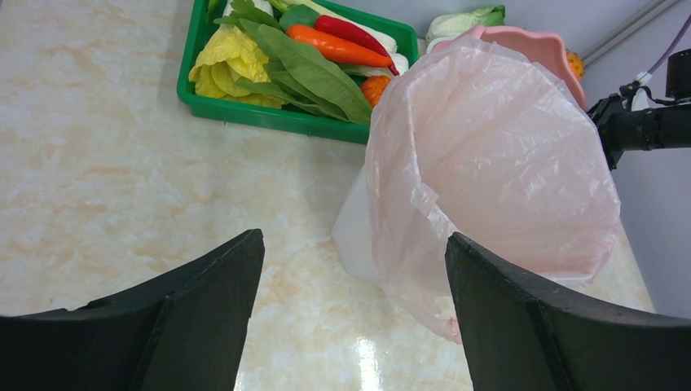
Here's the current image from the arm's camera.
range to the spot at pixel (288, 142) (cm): 54.7
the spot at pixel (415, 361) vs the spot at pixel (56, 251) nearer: spot at pixel (56, 251)
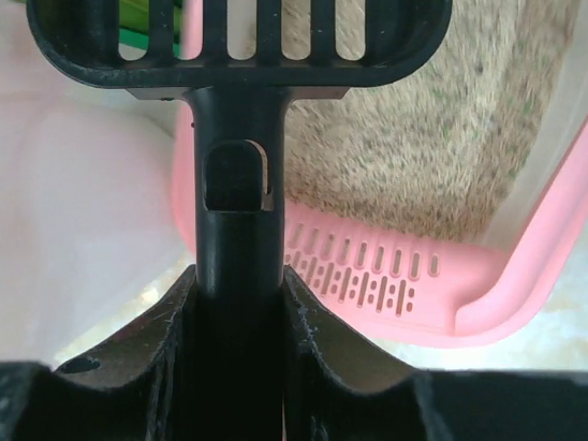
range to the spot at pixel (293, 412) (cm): 9.8
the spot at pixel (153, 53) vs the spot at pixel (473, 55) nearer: spot at pixel (153, 53)
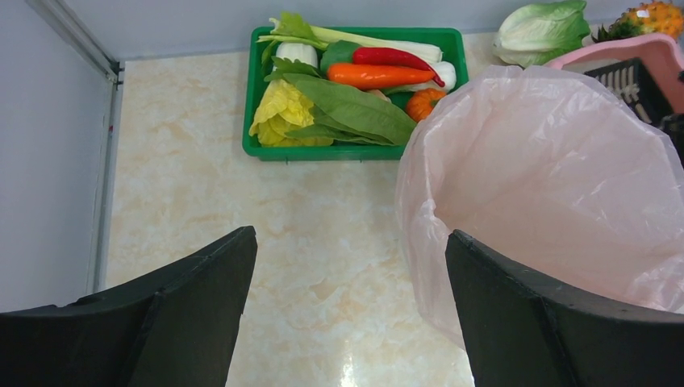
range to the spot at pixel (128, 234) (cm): 54.2
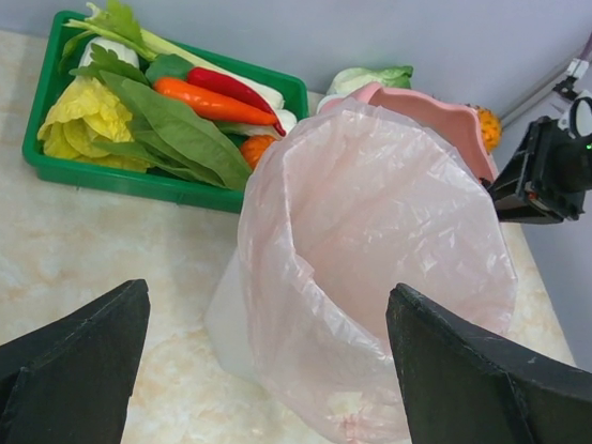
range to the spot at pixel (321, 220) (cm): 47.3
